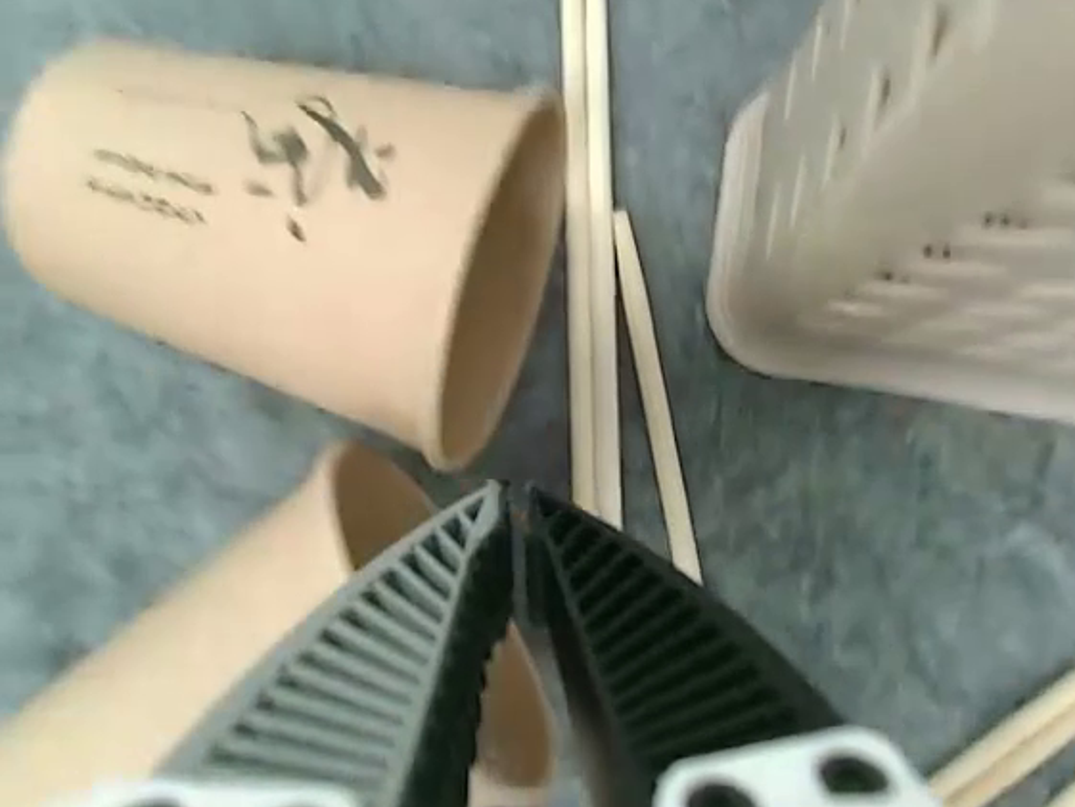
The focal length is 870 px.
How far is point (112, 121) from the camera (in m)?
0.126
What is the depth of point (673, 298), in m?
0.180
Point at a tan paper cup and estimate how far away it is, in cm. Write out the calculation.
Location: (338, 234)
Edge pixels: (260, 379), (297, 65)
Apparent span = √((297 - 260)² + (379 - 65)²) = 316 px
Physical span ≈ 4.9 cm
Distance from the camera = focal length × physical span / apparent span = 870 × 4.9 / 316 = 13.5 cm
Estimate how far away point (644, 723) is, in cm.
8.7
